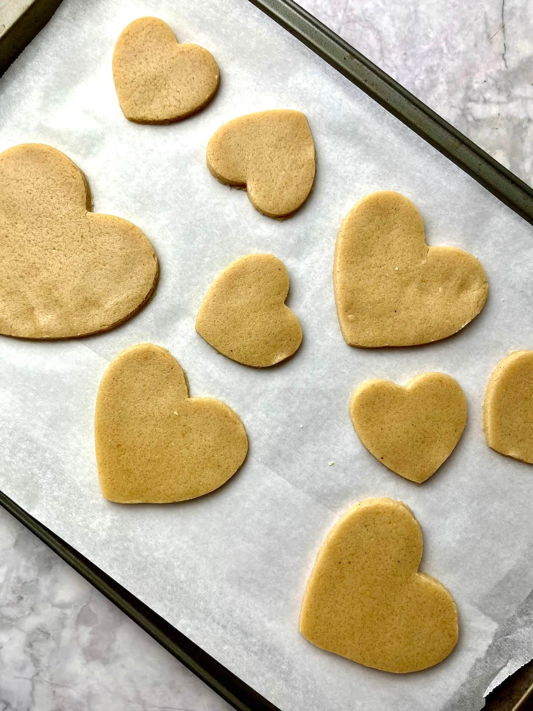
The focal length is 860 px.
(1) Tell me the distance between the camera and the raw cookie dough at 378,592.
Solution: about 430 millimetres
(2) From the camera, how far is the spot at 409,437?
Solution: about 438 millimetres
(3) How long would a straight line from the raw cookie dough at 378,592 to the spot at 481,82 be?
Solution: about 281 millimetres
(4) Report the point-to-point distance between the spot at 477,499 and the spot at 409,437.
Solution: about 49 millimetres
(5) Camera-to-spot at 378,118 range?
Solution: about 446 millimetres
(6) How far into the scene is the spot at 481,82, counting from the camera?
Solution: about 478 millimetres
